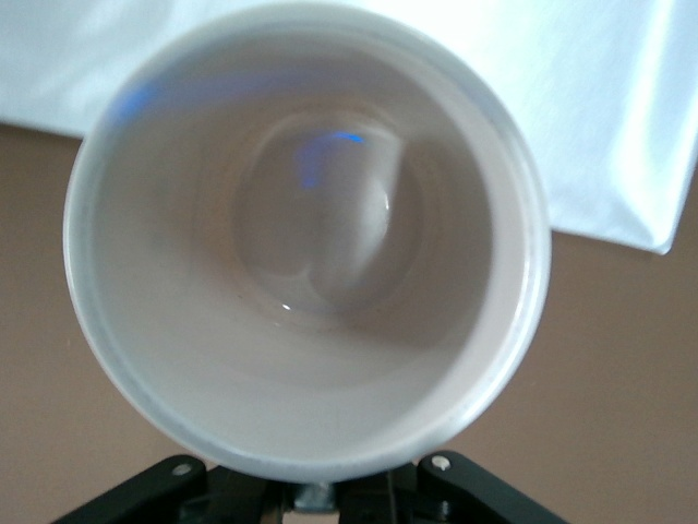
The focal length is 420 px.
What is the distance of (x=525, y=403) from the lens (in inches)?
11.35

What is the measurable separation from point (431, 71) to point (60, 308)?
0.244m

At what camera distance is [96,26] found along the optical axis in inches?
8.63

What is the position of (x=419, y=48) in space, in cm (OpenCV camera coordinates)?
(1.9, -6.0, 11.8)

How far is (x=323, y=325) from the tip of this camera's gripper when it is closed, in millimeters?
36

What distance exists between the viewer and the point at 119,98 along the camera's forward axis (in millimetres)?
77

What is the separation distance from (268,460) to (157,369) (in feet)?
0.097

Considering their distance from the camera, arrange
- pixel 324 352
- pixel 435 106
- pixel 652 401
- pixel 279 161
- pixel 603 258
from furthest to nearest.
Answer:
pixel 652 401 > pixel 603 258 > pixel 279 161 > pixel 324 352 > pixel 435 106

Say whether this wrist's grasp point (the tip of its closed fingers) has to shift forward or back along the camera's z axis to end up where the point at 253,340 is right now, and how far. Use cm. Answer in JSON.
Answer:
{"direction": "back", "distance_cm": 3.3}

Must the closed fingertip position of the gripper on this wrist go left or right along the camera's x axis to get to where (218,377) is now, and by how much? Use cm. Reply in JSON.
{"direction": "left", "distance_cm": 2.2}

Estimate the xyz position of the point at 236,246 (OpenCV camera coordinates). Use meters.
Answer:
(-0.045, -0.007, 0.163)

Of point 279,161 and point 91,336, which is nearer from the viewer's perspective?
point 91,336

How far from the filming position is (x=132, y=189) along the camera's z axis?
0.303ft

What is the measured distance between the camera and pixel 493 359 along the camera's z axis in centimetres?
9.0

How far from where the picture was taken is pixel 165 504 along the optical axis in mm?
99

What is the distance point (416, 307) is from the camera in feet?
0.495

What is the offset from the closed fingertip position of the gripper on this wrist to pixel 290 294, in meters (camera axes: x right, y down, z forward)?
(-0.013, -0.048, 0.003)

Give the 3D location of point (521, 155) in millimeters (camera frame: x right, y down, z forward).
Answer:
(36, -23, 89)

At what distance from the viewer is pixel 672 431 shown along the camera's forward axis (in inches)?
12.15

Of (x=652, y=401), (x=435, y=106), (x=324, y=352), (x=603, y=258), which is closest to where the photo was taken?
(x=435, y=106)

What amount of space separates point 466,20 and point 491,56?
0.083ft

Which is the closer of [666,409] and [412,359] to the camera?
[412,359]

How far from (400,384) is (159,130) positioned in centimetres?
8.5

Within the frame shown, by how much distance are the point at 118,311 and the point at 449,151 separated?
0.094 m

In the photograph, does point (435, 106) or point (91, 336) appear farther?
point (435, 106)

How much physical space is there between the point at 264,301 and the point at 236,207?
0.038m

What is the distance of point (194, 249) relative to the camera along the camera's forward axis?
132 millimetres
